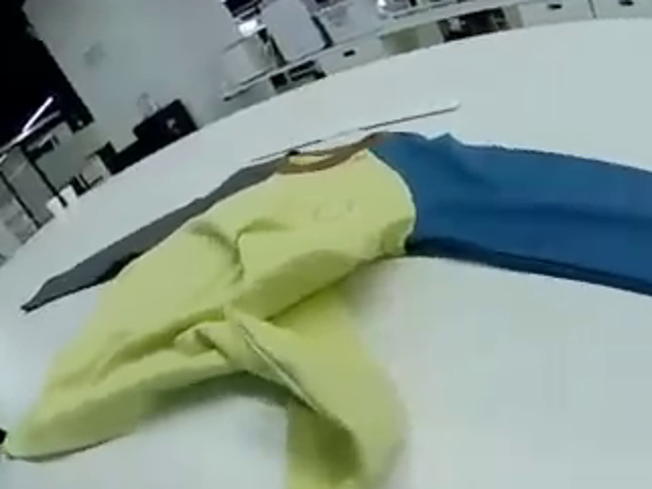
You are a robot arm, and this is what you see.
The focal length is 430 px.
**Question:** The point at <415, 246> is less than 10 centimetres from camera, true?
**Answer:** no

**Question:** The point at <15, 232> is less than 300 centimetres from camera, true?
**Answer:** no

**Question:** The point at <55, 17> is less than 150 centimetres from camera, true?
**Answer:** no

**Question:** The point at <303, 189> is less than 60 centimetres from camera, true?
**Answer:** yes

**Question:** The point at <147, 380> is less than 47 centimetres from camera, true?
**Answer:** yes

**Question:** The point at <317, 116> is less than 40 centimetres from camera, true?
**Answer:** no

